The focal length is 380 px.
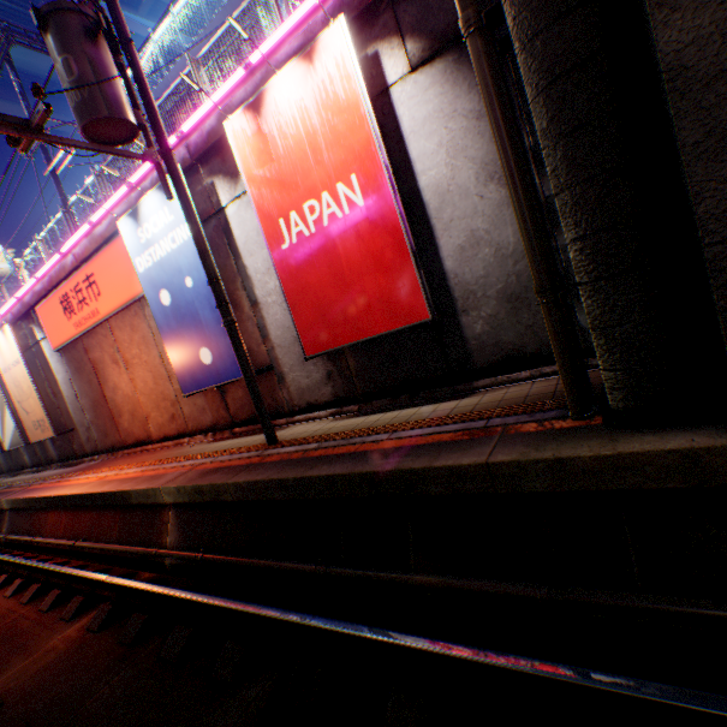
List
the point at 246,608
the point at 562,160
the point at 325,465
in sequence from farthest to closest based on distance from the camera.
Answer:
the point at 325,465
the point at 246,608
the point at 562,160

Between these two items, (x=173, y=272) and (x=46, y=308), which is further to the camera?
(x=46, y=308)

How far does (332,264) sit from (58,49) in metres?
4.81

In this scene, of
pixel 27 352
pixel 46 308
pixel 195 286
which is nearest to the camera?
pixel 195 286

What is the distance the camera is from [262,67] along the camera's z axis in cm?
730

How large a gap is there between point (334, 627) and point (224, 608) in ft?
5.61

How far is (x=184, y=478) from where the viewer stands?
690cm

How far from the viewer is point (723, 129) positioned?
2.33 meters

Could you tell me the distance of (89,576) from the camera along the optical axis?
247 inches

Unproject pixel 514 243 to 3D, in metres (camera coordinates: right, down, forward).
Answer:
(2.19, -1.73, 5.54)

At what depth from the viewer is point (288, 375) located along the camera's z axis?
8479 millimetres

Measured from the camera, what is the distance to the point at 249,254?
8.20 meters

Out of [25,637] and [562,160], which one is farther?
[25,637]

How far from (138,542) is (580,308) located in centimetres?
874

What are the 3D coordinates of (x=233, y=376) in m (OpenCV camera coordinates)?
(-2.81, 0.29, 8.41)

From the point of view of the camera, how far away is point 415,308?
19.2 feet

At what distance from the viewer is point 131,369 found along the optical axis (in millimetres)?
11806

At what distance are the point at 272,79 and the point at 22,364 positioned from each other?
1452 centimetres

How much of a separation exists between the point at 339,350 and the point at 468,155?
396cm

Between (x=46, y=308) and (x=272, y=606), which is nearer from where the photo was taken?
(x=272, y=606)

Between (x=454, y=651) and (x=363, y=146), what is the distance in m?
6.03

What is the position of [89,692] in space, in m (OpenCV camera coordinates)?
(-2.94, 3.54, 4.13)

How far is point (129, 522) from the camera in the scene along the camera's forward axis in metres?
7.83
